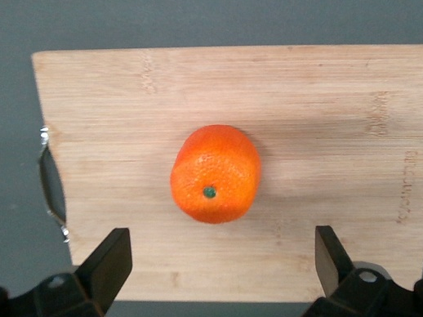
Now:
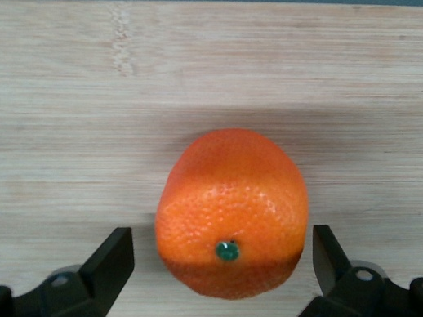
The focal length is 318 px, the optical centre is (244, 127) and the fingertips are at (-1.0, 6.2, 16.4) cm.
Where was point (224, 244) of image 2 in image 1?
[207, 188]
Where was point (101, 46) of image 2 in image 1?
[135, 76]
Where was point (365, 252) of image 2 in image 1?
[310, 206]
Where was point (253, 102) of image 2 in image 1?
[229, 108]
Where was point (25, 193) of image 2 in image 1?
[89, 168]
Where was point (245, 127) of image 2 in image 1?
[225, 124]
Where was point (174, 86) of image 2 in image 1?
[179, 99]
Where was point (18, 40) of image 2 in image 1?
[86, 74]
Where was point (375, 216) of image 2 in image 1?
[314, 181]
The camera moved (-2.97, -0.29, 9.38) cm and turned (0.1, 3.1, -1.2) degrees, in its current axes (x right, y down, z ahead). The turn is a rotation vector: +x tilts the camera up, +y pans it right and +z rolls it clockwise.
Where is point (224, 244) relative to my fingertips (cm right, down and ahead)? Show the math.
In image 1: (207, 188)
Lens distortion: small
Without the rotation = (207, 188) rotated by (-0.1, -3.1, 1.2) degrees = (188, 188)
Parallax in y = 188 − 244 = -56 px
Pixels from centre = 188 − 127 = 61 px
Depth = (focal length × move down − pixels from centre × move ahead) / parallax = (318 × (-0.29) − 61 × 9.38) / (-56) = (-92.22 − 572.18) / (-56) = -664.4 / (-56) = 11.9 cm
Right of the camera = (x − centre x) × depth / focal length = (224 − 244) × 11.9 / 318 = -0.7 cm
Down from the camera = (y − centre y) × depth / focal length = (244 − 127) × 11.9 / 318 = 4.4 cm
Offset = (right, down, depth) − fingertips = (-0.7, 4.4, 11.9) − (-1.0, 6.2, 16.4) = (0.3, -1.8, -4.5) cm
Between the fingers? no
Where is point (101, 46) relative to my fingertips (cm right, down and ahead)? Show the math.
In image 1: (135, 76)
Lens distortion: small
Without the rotation = (135, 76) rotated by (-0.1, -3.1, 1.2) degrees = (117, 73)
Parallax in y = 73 − 46 = 27 px
Pixels from centre = 73 − 127 = -54 px
Depth = (focal length × move down − pixels from centre × move ahead) / parallax = (318 × (-0.29) − (-54) × 9.38) / 27 = (-92.22 − (-506.52)) / 27 = 414.3 / 27 = 15.3 cm
Right of the camera = (x − centre x) × depth / focal length = (101 − 244) × 15.3 / 318 = -6.9 cm
Down from the camera = (y − centre y) × depth / focal length = (46 − 127) × 15.3 / 318 = -3.9 cm
Offset = (right, down, depth) − fingertips = (-6.9, -3.9, 15.3) − (-1.0, 6.2, 16.4) = (-5.9, -10.1, -1.1) cm
Between the fingers? no
